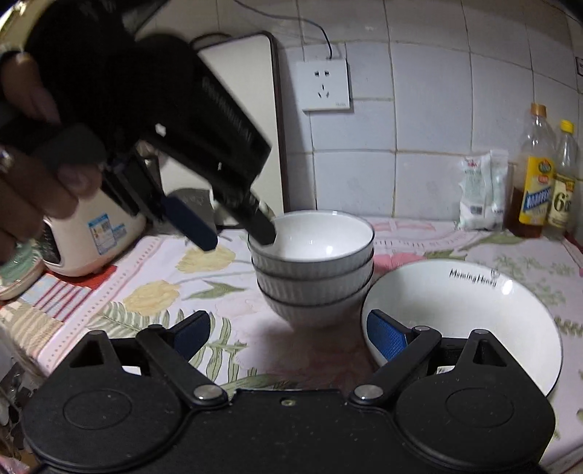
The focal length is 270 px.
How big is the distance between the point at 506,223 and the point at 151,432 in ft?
1.997

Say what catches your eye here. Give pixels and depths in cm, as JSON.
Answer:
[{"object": "white appliance", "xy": [91, 233], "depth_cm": 39.3}]

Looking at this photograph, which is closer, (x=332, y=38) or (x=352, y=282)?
(x=352, y=282)

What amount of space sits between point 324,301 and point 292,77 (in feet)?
1.278

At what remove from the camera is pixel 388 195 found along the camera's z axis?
481mm

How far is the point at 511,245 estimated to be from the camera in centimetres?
36.4

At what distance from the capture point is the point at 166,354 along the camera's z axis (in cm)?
7.2

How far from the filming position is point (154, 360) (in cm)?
6.7

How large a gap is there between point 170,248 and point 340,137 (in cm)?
36.6

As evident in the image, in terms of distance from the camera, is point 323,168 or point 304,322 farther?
point 323,168

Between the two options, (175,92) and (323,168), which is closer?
(175,92)

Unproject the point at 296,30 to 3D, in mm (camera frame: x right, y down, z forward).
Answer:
(15, -385, 352)

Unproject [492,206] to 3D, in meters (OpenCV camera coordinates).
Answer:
(0.373, -0.085, 0.385)

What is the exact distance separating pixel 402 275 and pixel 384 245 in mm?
144

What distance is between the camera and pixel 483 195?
1.253 feet

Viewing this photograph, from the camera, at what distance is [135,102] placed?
84 millimetres

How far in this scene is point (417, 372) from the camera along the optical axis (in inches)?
2.71

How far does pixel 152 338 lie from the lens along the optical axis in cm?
8.1
